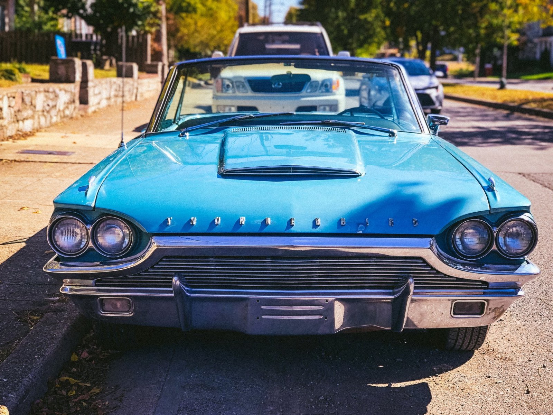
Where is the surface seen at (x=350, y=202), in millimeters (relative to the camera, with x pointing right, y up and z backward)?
(313, 20, -2650)

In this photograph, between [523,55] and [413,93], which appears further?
[523,55]

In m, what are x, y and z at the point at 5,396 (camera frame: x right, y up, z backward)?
(-1.09, -0.76, -2.51)

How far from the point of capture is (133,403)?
274 cm

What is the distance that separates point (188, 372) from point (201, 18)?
43.5m

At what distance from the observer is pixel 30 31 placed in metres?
22.9

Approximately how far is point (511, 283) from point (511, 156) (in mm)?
7461

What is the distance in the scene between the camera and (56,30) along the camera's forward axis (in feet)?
91.6

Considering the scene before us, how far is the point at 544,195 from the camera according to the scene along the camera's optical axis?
6938 mm

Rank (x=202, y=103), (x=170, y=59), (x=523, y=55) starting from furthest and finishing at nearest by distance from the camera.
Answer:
(x=523, y=55), (x=170, y=59), (x=202, y=103)

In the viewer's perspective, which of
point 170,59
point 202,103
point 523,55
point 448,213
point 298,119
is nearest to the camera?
point 448,213

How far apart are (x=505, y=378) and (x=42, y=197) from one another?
4.71 m

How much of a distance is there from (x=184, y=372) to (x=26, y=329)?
36.0 inches

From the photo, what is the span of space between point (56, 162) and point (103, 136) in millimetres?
2506

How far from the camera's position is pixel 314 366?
10.2 feet

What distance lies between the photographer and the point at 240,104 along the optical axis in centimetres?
525

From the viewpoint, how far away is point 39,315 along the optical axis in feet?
11.3

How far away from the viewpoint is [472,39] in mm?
33656

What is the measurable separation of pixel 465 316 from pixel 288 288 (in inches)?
31.1

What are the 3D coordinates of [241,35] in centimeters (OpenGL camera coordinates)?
(-57, 278, -1010)

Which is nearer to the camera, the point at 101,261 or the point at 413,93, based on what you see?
the point at 101,261

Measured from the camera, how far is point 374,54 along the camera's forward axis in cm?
4994

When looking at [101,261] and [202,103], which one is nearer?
[101,261]
